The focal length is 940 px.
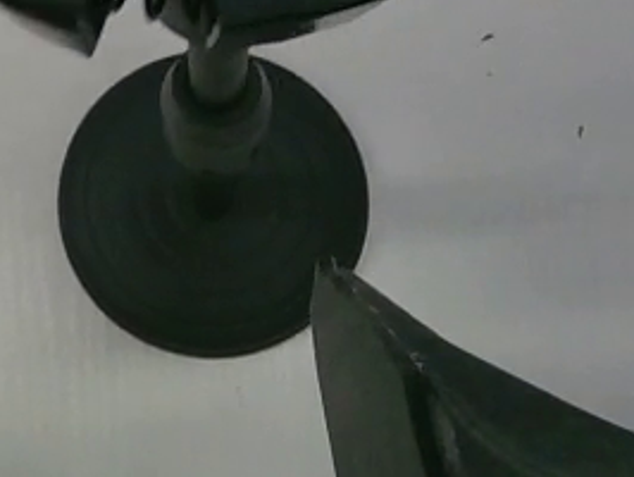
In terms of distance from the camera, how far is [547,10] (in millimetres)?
364

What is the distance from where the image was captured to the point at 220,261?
32.3cm

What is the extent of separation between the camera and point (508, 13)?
36.2 centimetres

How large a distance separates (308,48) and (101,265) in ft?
0.367

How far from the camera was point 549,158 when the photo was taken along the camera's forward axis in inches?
14.04

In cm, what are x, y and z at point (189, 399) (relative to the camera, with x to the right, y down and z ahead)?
(-4.5, 5.6, 32.9)

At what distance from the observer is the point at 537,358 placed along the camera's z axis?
1.136 ft

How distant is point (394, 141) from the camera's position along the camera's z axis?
350 mm

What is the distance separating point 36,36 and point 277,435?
170mm

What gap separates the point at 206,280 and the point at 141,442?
6.1 centimetres

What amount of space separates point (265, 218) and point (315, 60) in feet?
0.218

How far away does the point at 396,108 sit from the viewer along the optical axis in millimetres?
352

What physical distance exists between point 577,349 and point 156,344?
0.147m

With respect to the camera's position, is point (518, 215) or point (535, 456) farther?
point (518, 215)

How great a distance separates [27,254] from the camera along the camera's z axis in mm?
328

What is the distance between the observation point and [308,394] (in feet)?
1.098

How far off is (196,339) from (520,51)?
16.1 centimetres

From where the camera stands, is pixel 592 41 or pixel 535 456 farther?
pixel 592 41

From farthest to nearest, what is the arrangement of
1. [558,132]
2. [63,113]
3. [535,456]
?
[558,132], [63,113], [535,456]

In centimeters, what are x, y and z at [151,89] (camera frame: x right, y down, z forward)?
(-5.9, -5.3, 32.9)

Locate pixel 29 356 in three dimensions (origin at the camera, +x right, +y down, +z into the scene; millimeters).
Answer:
(-101, 42, 324)

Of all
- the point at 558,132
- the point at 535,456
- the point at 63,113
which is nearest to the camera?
the point at 535,456
